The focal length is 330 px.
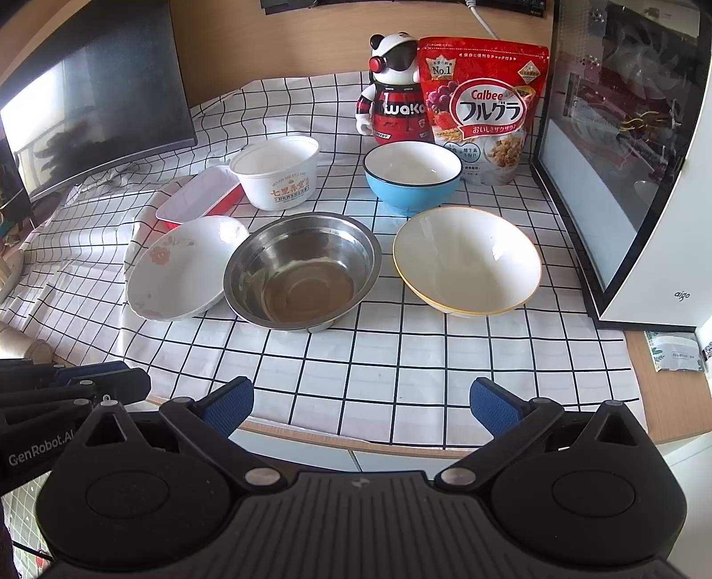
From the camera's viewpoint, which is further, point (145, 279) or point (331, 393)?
point (145, 279)

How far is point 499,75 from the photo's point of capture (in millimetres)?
397

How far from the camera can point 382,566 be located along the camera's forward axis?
0.035 meters

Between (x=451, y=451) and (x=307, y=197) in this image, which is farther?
(x=307, y=197)

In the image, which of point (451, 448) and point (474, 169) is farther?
point (474, 169)

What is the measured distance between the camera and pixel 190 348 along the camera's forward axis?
0.355 metres

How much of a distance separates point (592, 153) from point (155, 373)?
0.612 m

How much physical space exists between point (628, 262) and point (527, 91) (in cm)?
34.4

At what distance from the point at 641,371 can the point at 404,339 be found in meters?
0.296

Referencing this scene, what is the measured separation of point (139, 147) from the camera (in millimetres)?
541

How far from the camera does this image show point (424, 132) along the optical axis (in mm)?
494

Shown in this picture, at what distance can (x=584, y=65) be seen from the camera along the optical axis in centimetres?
29.2

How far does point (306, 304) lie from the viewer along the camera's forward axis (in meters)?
0.384

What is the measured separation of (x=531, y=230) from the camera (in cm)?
43.9

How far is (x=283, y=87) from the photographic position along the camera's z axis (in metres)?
0.542

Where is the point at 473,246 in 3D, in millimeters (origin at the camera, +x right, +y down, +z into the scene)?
(129, -60, 367)

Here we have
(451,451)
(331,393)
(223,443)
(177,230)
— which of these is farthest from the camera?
(177,230)

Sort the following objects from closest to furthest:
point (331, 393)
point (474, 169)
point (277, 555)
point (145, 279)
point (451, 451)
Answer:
point (277, 555) < point (451, 451) < point (331, 393) < point (145, 279) < point (474, 169)

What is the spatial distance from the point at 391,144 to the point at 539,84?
28.0cm

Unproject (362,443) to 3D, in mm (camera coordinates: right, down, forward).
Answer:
(1, 131, 279)

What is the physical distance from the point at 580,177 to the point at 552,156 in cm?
11.7

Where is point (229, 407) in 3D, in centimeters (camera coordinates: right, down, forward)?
(-4.7, 3.9, 10.8)

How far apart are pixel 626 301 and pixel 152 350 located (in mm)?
559
